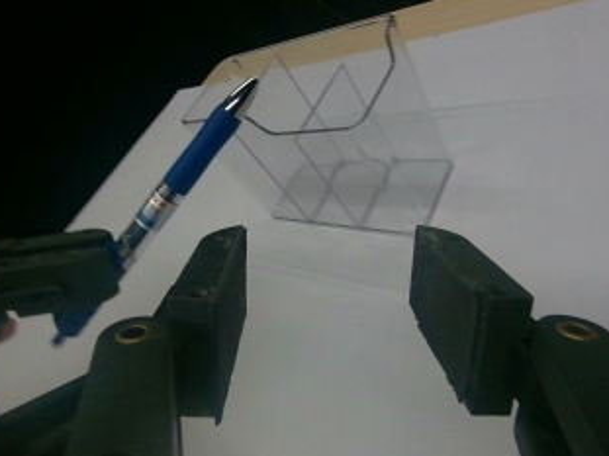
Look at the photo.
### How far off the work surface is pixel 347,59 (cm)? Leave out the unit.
8.3

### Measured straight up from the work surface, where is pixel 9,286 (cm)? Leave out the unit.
13.4

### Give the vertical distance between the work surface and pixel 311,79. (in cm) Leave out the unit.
7.7

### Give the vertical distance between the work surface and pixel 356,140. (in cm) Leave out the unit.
7.8

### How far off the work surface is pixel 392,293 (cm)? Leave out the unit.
0.0

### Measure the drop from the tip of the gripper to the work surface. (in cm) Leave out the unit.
11.3

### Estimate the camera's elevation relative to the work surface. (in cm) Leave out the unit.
19.3

